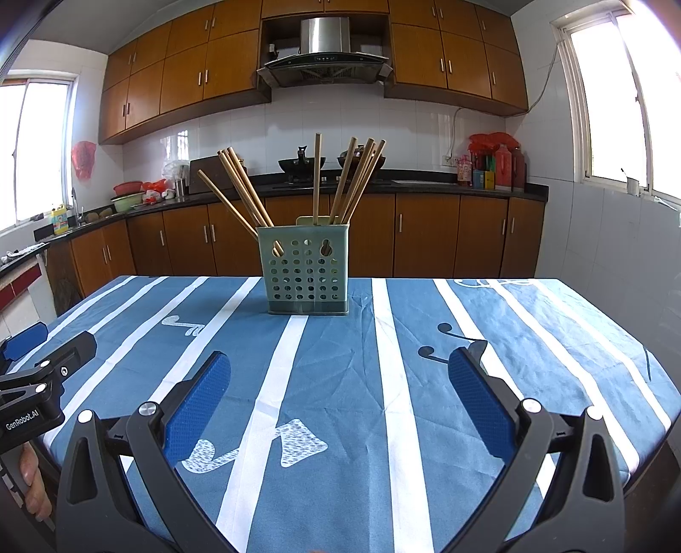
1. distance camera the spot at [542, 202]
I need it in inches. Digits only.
54.5
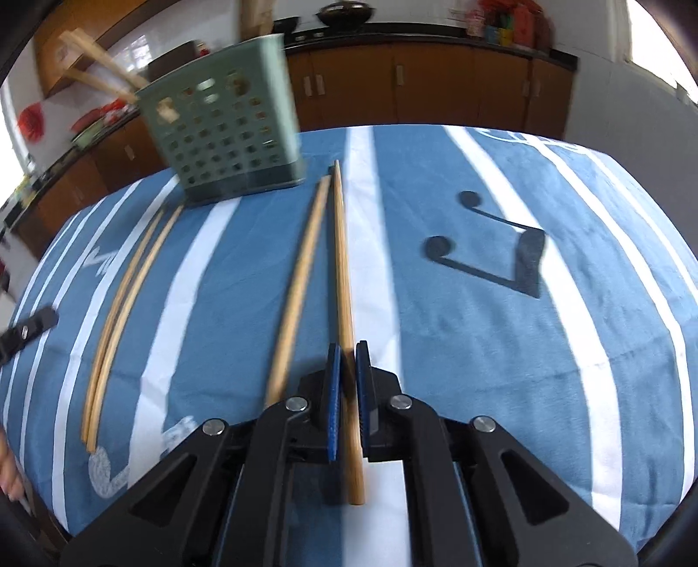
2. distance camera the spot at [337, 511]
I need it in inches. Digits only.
3.3
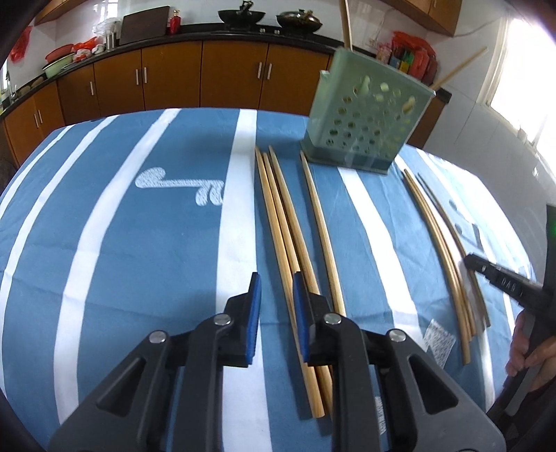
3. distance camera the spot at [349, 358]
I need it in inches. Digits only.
2.2
